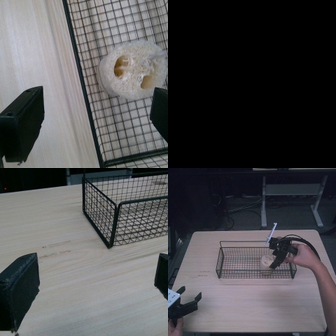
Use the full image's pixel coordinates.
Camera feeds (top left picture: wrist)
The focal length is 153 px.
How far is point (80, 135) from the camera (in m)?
0.235
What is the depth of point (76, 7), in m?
0.239
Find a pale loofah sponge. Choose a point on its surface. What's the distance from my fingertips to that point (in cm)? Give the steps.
Where the fingertips would meet: at (94, 92), depth ≈ 11.2 cm
Pale loofah sponge: at (133, 72), depth ≈ 15.6 cm
Ahead = object depth - fingertip depth = 15.6 - 11.2 = 4.4 cm
Right of the fingertips ≈ 4.3 cm
Down from the fingertips ≈ -1.8 cm
Distance = √(ahead² + right² + down²) = √(4.4² + 4.3² + (-1.8)²) = 6.4 cm
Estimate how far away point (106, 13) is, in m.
0.236
